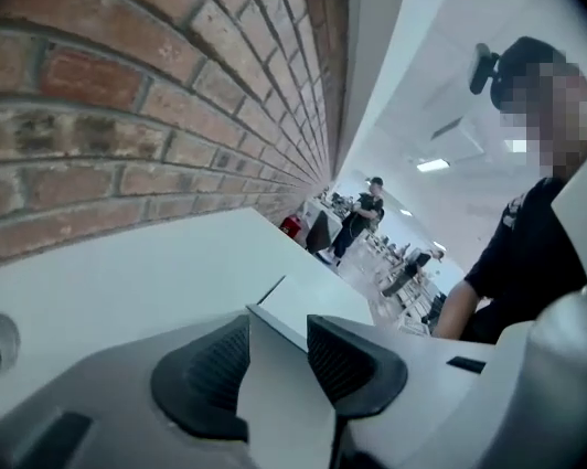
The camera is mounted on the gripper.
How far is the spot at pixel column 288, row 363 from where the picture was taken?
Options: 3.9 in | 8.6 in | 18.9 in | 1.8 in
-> 8.6 in
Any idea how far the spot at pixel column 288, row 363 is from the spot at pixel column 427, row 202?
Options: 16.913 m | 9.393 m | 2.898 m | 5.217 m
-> 5.217 m
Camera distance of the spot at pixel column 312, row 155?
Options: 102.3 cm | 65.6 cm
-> 102.3 cm
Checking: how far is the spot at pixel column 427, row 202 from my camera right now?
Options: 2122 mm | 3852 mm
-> 3852 mm
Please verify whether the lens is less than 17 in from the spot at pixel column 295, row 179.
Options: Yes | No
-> No
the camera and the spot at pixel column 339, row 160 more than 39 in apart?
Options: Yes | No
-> Yes
